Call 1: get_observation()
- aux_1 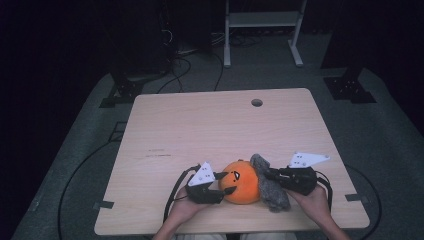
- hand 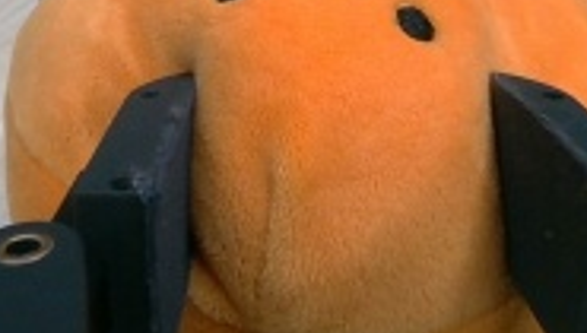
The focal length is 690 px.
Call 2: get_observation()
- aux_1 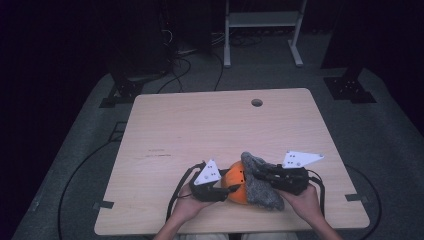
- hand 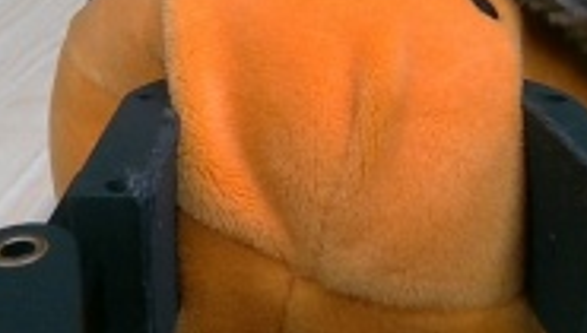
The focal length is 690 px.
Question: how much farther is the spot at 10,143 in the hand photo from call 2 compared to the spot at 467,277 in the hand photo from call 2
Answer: Roughly 0.14 metres

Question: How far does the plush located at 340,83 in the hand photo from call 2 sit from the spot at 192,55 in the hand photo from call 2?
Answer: Roughly 0.02 metres

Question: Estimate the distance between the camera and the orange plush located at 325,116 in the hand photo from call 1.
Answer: Roughly 0.08 metres

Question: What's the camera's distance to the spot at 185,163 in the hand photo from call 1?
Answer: Roughly 0.08 metres

